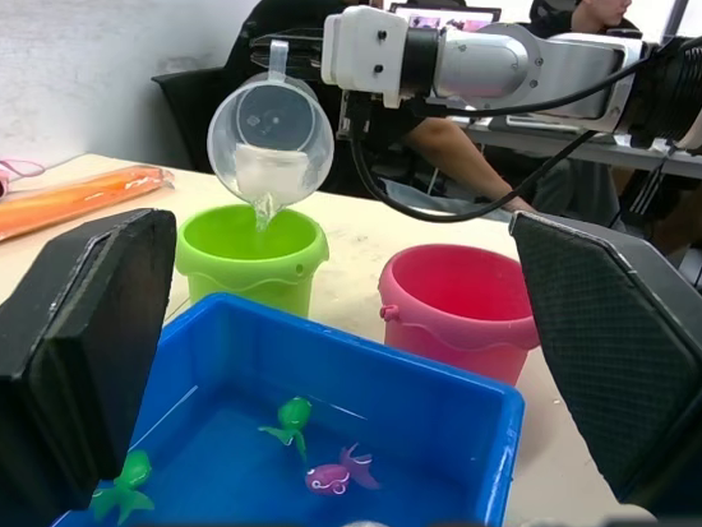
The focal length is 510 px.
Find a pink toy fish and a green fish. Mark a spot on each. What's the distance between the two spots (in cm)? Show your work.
Pink toy fish: at (327, 479), depth ≈ 28.1 cm
Green fish: at (294, 415), depth ≈ 30.6 cm
Gap in the image plane ≈ 3.4 cm
Depth gap = 30.6 - 28.1 = 2.5 cm
Distance = √(gap in the image plane² + depth gap²) = √(3.4² + 2.5²) = 4.2 cm
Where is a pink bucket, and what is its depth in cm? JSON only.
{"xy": [435, 317], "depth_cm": 29.7}
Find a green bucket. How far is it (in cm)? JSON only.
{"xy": [268, 266], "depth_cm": 33.7}
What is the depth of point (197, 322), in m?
0.302
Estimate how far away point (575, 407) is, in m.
0.077
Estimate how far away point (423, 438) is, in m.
0.273
